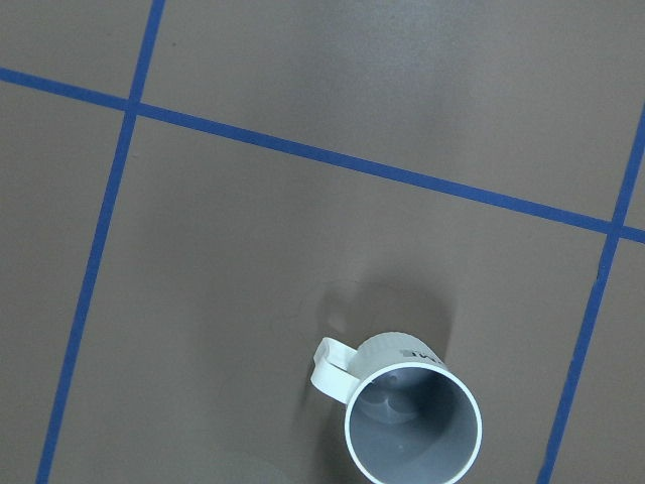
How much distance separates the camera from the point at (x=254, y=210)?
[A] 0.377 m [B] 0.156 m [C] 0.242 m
A
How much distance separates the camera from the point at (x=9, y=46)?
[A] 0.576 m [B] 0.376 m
B
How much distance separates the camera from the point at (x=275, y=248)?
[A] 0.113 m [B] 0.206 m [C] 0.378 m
C
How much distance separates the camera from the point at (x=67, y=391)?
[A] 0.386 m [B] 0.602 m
A
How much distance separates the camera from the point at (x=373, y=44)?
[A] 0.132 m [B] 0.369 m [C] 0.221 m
B
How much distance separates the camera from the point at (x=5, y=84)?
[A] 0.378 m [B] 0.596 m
A
